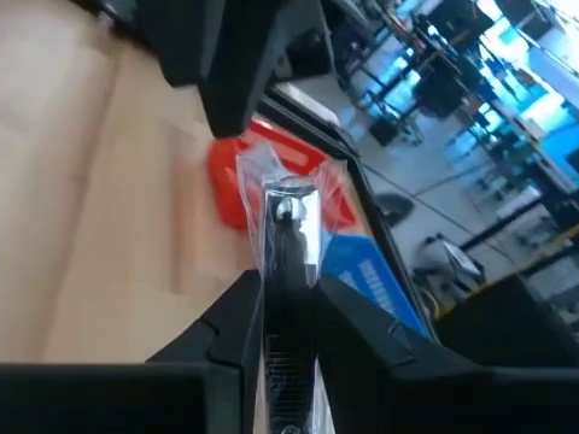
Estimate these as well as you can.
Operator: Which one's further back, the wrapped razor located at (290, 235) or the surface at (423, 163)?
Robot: surface at (423, 163)
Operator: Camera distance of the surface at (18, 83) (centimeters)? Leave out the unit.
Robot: 29.4
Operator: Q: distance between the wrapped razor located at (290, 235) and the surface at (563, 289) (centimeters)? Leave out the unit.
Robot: 299.8
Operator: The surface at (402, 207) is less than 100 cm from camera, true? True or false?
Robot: true
